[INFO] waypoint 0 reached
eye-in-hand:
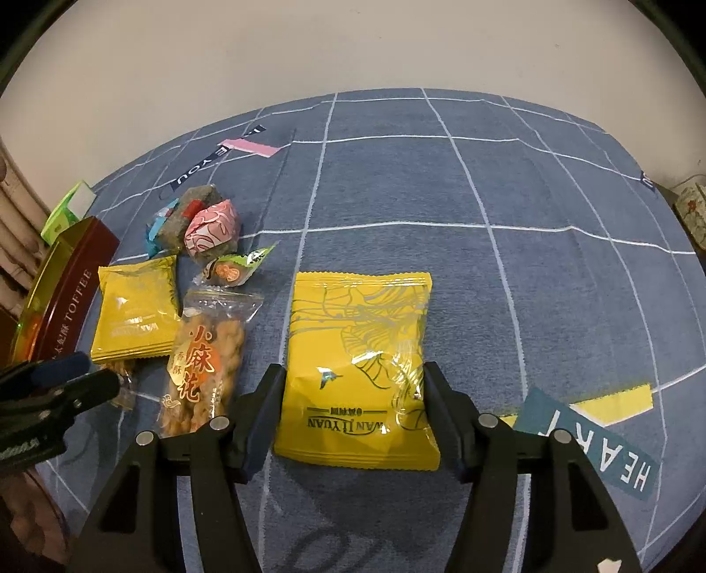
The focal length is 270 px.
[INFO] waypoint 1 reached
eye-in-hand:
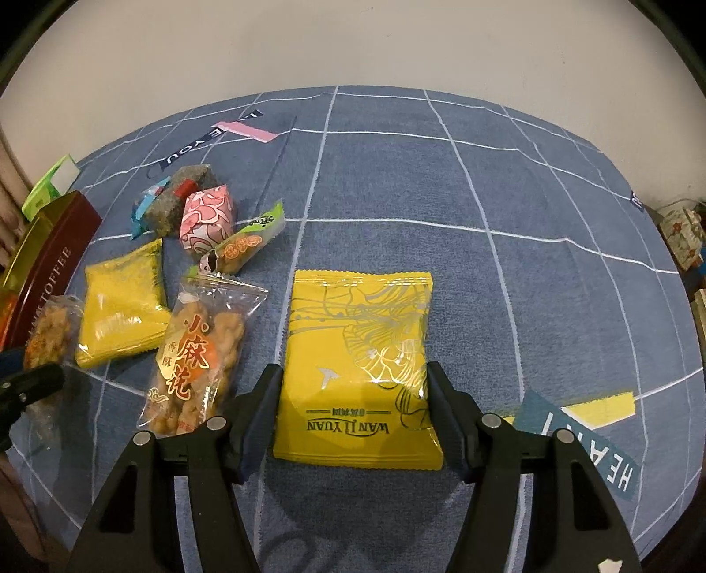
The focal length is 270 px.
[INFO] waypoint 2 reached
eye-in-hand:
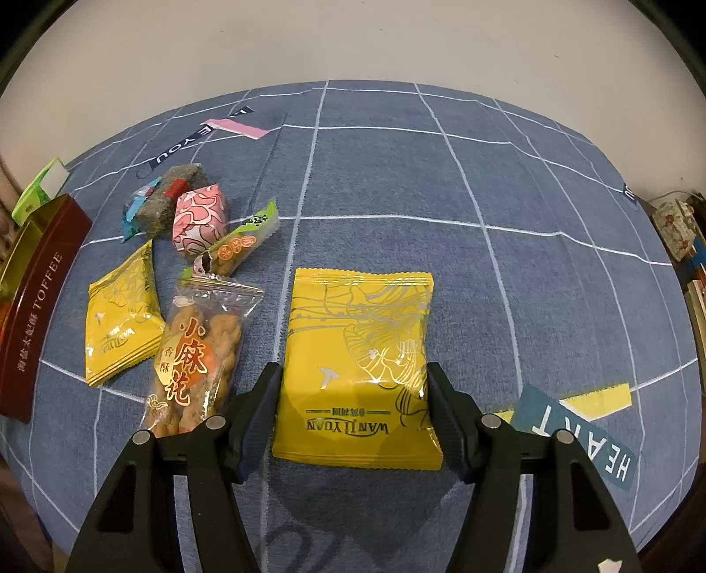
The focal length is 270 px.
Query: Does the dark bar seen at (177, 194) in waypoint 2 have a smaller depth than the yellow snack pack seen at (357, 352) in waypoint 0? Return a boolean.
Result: False
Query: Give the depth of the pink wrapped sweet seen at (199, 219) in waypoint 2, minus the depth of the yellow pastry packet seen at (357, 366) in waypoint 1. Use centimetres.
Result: 3.1cm.
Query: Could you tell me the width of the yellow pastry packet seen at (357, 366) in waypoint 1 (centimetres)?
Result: Roughly 5.9cm.
